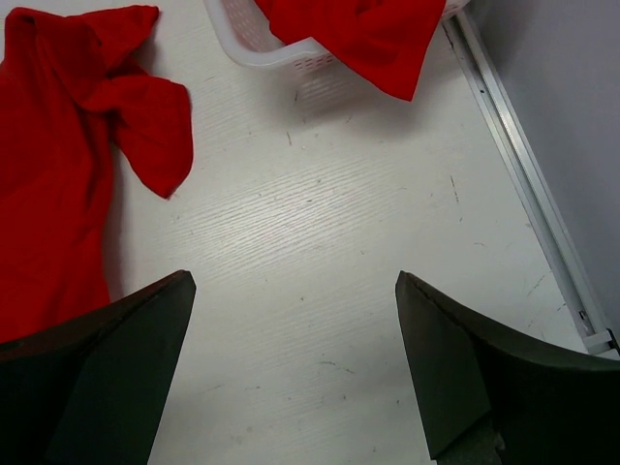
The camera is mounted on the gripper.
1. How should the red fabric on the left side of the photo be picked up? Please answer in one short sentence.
Pinch a raised fold of the fabric gently and lift it slowly.
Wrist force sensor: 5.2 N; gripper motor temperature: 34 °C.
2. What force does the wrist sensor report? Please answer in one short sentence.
The wrist sensor reports a force of 5.2 N.
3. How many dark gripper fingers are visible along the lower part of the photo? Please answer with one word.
Two
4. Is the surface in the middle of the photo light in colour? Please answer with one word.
Yes
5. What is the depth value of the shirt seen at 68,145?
397mm.
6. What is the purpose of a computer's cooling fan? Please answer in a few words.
To remove heat from components
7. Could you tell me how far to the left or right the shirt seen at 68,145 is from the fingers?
Left 251mm.
